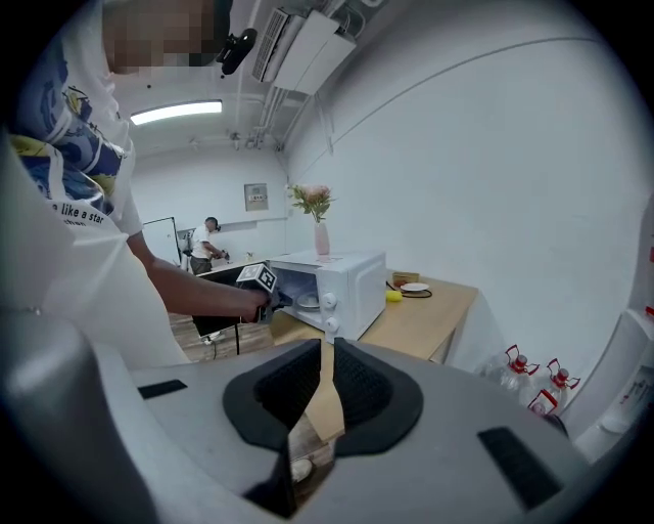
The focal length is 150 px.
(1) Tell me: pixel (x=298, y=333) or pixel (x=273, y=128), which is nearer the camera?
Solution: Pixel (x=298, y=333)
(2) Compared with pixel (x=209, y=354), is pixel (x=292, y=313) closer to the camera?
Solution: Yes
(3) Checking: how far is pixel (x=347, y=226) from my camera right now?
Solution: Around 5.2ft
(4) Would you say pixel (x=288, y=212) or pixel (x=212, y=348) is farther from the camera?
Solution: Pixel (x=288, y=212)
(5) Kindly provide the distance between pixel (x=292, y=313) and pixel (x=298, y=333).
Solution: Around 0.4ft
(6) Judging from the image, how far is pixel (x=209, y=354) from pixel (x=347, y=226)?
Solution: Around 6.5ft
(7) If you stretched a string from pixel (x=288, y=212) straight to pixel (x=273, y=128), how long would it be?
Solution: Around 5.4ft
